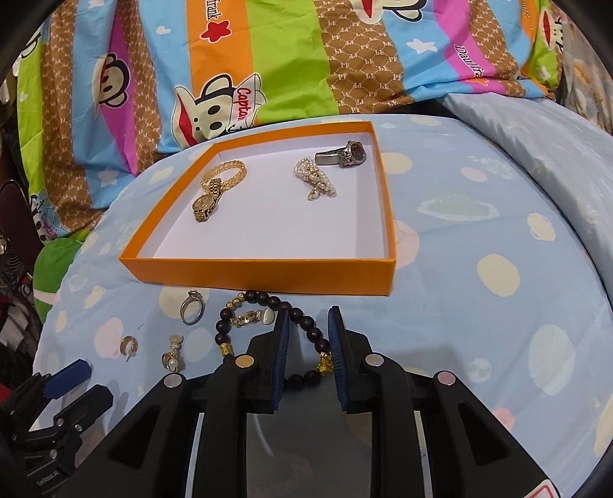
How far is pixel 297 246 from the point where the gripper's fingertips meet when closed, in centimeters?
6.0

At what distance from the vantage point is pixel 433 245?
0.146 m

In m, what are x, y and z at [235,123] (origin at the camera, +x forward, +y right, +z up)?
(0.393, -0.141, 0.262)

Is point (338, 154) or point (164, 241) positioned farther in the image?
point (338, 154)

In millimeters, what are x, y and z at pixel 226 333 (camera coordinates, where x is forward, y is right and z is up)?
(132, -49, -46)

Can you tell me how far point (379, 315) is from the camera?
4.86 inches

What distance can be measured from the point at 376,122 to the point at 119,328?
0.405m

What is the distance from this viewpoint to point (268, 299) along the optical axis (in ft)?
0.456

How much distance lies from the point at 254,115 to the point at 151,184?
0.224m

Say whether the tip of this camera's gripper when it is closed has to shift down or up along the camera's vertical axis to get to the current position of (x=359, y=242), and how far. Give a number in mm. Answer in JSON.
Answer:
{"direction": "up", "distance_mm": 47}

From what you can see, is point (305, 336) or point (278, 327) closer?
point (278, 327)

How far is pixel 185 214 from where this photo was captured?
0.748 feet

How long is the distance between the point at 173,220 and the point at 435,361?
25.6 cm

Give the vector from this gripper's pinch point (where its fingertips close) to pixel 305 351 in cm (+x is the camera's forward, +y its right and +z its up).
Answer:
(-1.0, -0.2, -1.3)

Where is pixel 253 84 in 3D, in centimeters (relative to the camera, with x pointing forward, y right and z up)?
(36.4, -10.7, 33.9)

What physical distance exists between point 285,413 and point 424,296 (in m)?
0.099

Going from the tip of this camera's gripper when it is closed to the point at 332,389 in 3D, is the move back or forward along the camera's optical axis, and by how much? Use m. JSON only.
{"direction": "back", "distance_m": 0.026}

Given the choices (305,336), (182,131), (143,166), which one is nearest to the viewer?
(305,336)

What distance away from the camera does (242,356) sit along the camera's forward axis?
8.0 cm

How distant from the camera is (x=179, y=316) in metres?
0.148

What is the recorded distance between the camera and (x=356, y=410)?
2.44 inches

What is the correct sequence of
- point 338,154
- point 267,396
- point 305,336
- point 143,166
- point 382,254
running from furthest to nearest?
point 143,166
point 338,154
point 382,254
point 305,336
point 267,396

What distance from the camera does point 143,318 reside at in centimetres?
15.3

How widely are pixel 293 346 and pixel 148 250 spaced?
16.6 cm

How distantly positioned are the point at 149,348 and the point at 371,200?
0.207 metres

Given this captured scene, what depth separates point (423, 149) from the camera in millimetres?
233
